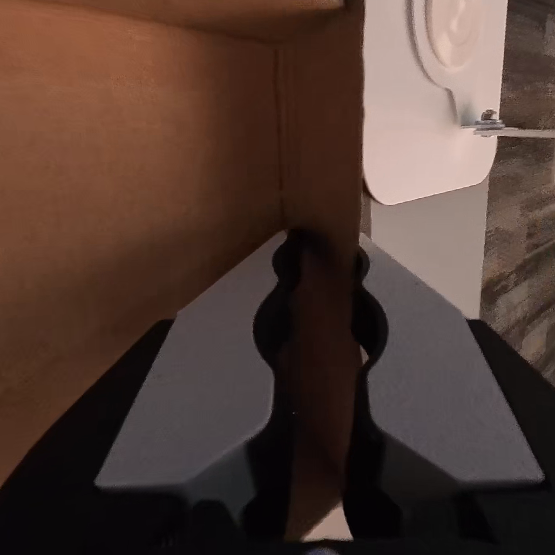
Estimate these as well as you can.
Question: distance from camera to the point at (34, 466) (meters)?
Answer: It's about 0.071 m away.

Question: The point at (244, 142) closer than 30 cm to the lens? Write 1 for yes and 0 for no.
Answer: 1

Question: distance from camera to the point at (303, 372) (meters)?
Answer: I'd estimate 0.161 m.

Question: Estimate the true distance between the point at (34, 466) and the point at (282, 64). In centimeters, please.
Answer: Roughly 12.2 cm in a straight line.

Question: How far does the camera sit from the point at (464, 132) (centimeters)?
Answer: It's 30.6 cm away.

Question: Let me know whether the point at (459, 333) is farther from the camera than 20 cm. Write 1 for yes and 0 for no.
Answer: 0

